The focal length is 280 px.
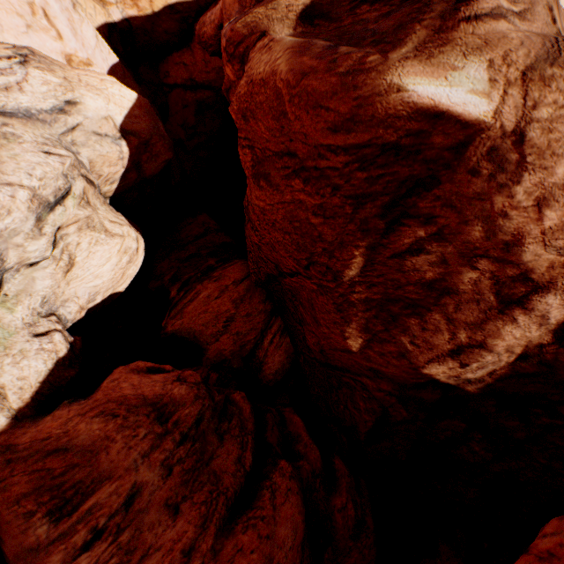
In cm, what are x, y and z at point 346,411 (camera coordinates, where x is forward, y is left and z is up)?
(971, -223, -445)

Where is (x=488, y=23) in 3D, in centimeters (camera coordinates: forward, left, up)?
(523, -383, 479)

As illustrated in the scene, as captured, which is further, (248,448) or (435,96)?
(248,448)

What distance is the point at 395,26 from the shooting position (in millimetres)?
5734

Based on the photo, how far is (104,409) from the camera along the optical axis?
223 inches

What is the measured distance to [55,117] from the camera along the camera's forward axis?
23.7 feet

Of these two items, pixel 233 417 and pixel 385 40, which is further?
pixel 233 417

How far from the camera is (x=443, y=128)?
16.7 ft

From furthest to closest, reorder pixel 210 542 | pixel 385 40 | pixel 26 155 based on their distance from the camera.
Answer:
pixel 26 155 → pixel 385 40 → pixel 210 542

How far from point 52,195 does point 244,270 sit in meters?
7.81

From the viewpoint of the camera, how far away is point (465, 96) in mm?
4801

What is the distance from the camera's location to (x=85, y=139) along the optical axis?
26.3 ft

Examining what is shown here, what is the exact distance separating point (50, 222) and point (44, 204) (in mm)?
464

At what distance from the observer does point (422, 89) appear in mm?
4867

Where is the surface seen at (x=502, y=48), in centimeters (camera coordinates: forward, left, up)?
(493, -386, 407)

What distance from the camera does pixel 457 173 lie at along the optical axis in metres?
5.14

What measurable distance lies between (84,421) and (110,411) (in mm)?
442

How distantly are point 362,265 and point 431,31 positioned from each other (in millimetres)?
4649

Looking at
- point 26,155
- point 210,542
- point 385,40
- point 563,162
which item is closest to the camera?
point 563,162

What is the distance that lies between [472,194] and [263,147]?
208 inches

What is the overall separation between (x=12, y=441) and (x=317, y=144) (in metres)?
8.18

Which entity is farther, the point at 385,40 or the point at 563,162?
the point at 385,40

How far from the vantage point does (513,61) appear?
482 cm
